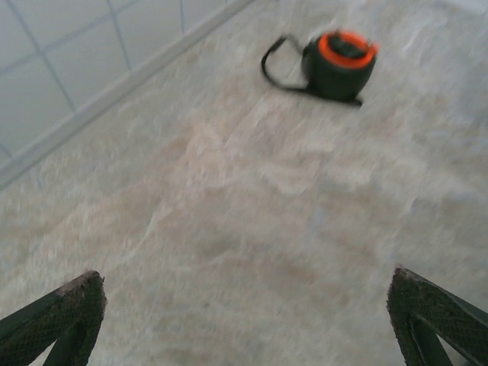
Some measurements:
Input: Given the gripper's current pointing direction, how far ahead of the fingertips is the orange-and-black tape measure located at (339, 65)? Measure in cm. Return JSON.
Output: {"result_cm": 17.8}
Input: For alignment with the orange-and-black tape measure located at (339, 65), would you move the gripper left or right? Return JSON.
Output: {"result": "right"}
